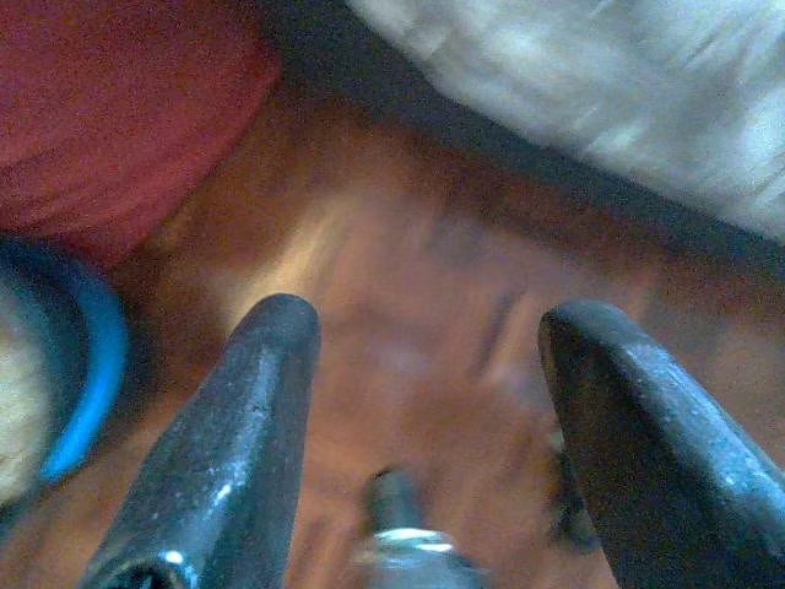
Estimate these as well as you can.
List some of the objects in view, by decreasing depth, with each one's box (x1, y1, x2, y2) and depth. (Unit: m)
- white bedding: [348, 0, 785, 242]; 0.350 m
- small black object: [540, 301, 785, 589]; 0.060 m

